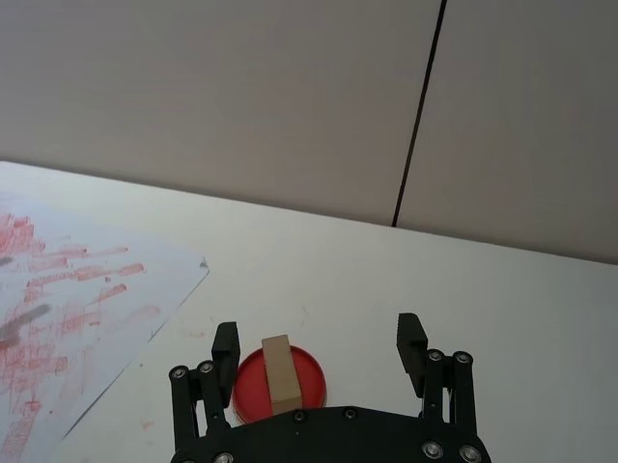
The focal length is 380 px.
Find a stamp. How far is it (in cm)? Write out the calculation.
Position in the image: (279, 371)
Opposite edges: (266, 377), (296, 371)
Apparent size = √((296 − 266)² + (377 − 371)²) = 31 px
True size ≈ 1.9 cm
Depth = focal length × true size / apparent size = 380 × 1.9 / 31 = 23.3 cm
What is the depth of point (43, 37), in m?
0.407
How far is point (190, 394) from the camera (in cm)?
14.4
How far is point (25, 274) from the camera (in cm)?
34.5
